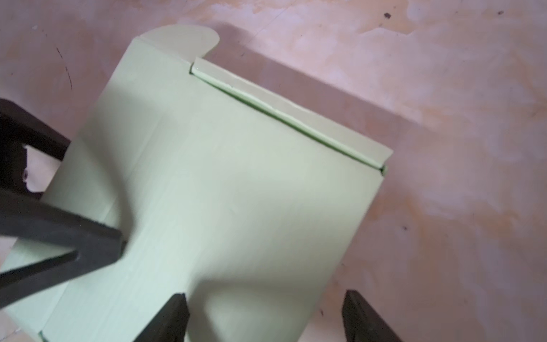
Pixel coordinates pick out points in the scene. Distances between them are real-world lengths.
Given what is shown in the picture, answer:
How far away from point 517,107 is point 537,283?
7.7cm

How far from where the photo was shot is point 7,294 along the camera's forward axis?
8.6cm

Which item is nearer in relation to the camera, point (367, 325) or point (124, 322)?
point (367, 325)

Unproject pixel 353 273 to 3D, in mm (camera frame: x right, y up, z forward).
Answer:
(41, -49, 125)

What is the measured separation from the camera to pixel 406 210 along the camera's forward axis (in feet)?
0.414

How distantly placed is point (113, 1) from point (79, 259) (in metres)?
0.203

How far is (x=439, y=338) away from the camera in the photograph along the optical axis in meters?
0.114

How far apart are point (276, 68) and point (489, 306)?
0.158 meters

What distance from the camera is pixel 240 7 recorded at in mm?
170

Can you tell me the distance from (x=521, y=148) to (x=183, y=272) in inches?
6.56

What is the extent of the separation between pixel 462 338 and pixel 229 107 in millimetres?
144

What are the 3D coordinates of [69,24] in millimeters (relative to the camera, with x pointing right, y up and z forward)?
(-179, 120, 203)

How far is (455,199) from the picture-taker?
0.403 ft

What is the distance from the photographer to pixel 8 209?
0.256ft

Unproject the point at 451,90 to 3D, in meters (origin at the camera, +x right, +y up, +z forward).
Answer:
(0.094, 0.040, 0.132)

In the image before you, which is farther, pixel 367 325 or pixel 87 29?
pixel 87 29

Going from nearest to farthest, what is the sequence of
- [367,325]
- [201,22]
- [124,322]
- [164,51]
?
[367,325], [124,322], [164,51], [201,22]

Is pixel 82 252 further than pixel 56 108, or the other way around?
pixel 56 108

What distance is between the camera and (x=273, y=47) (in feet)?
0.520

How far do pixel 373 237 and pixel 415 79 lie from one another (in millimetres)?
84

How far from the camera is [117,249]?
10.4 cm

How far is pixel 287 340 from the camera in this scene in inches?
3.56

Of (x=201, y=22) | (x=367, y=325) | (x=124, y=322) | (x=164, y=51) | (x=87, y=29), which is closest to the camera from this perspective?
(x=367, y=325)
